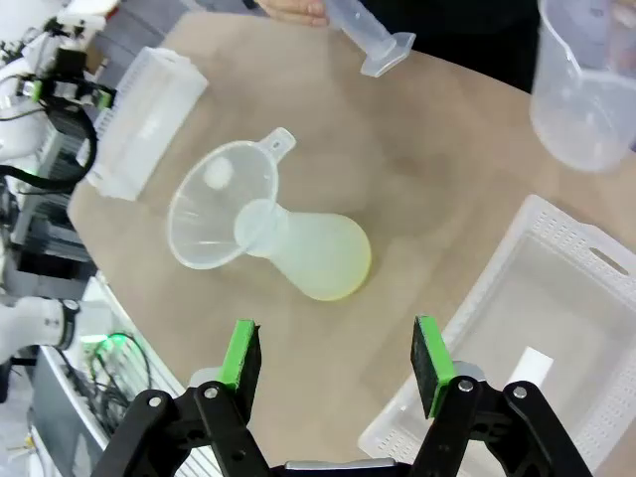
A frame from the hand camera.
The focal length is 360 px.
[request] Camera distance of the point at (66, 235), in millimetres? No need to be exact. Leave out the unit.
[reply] 1649
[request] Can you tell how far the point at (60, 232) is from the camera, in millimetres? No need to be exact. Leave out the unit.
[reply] 1615
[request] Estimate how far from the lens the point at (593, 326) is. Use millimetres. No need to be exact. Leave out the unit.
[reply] 301
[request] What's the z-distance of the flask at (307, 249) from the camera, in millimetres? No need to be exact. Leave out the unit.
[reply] 317
